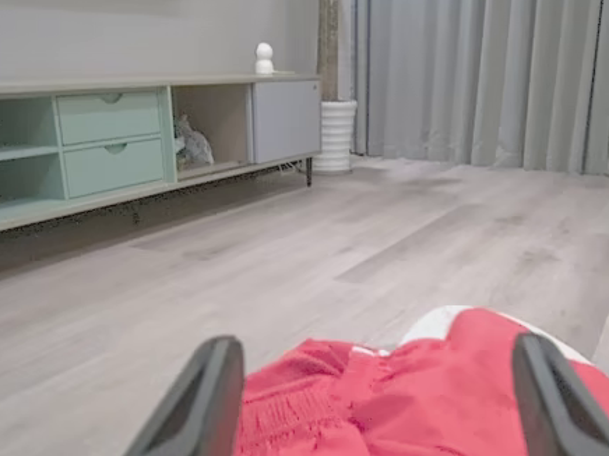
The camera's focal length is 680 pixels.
Q: Taking point (x=453, y=371) as the closer one, how much farther is point (x=299, y=303)? (in m)
A: around 1.41 m
Q: what is distance of the TV console at (x=39, y=154) to the camera
(in m)
A: around 1.96 m
Q: Tell me the distance from the viewpoint to point (x=115, y=140). (in m)
A: around 2.15 m
Q: how far is the TV console at (x=39, y=154) from point (x=453, y=371) in real life
(in m)
A: around 1.86 m
